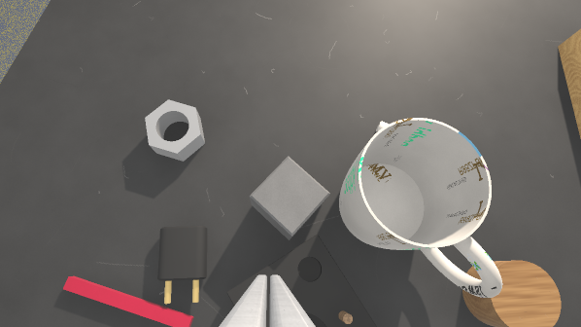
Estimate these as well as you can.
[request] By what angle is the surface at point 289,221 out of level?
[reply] about 1°
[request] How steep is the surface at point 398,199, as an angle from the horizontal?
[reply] about 0°
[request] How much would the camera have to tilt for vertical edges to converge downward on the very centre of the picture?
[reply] about 17°
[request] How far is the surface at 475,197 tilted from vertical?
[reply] about 0°
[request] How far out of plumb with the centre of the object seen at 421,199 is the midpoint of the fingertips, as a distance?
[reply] about 0.098 metres
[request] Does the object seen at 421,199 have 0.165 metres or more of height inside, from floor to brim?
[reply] no
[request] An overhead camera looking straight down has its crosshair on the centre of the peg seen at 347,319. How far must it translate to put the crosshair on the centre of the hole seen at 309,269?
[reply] about 0.035 metres
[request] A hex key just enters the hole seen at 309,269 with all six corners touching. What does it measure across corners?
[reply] about 0.016 metres
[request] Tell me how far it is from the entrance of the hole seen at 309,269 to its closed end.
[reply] about 0.006 metres
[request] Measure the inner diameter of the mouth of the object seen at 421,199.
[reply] about 0.070 metres
